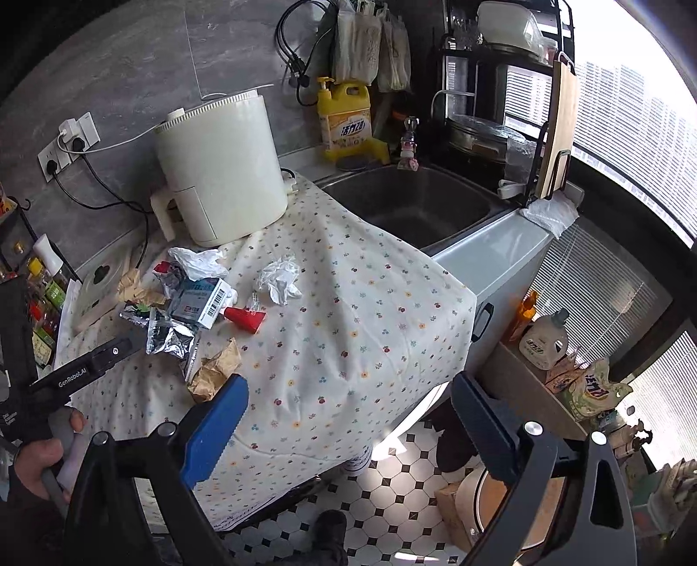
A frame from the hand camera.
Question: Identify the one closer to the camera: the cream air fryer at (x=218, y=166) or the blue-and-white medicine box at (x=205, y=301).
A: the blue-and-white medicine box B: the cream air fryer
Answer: A

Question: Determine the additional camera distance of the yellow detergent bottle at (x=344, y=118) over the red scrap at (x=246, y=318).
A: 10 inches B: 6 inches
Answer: A

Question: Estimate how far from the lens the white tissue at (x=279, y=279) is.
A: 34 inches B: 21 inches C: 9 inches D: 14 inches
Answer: D

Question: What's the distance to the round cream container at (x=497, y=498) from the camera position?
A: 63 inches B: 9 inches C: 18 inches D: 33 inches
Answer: C

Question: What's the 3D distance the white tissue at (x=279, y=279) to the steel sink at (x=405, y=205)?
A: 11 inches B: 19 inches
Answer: B

